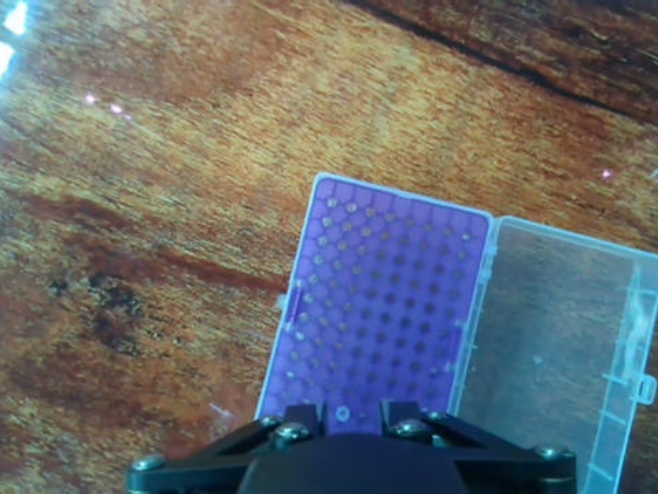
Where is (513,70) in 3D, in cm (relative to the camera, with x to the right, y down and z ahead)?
(9.7, -9.2, 32.0)

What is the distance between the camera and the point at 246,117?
1.077ft

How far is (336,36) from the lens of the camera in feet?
1.07

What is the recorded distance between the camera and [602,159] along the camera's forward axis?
0.32m

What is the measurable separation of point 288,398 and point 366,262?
69mm

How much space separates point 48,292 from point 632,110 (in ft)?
1.04

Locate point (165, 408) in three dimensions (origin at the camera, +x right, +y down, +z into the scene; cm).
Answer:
(-8.4, 8.3, 32.5)

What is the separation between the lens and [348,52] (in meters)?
0.33

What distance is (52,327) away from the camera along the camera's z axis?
0.33m

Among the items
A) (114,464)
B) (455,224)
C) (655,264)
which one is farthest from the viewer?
(114,464)

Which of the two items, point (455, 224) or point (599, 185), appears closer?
point (455, 224)

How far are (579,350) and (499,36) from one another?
0.17 metres

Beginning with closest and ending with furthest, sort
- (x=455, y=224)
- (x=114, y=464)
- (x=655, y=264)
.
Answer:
(x=455, y=224)
(x=655, y=264)
(x=114, y=464)

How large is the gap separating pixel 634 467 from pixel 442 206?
0.558ft

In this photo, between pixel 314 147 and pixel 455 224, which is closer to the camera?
pixel 455 224

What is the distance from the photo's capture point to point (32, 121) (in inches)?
13.21

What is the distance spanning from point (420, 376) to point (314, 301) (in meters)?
0.06

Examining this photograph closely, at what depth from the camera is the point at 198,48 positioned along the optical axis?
1.086ft

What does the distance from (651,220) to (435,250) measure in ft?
0.41

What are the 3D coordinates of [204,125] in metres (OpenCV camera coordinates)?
(-0.065, -0.064, 0.329)

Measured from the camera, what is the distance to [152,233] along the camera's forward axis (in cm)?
32.9

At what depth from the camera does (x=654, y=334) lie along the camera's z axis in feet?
1.02
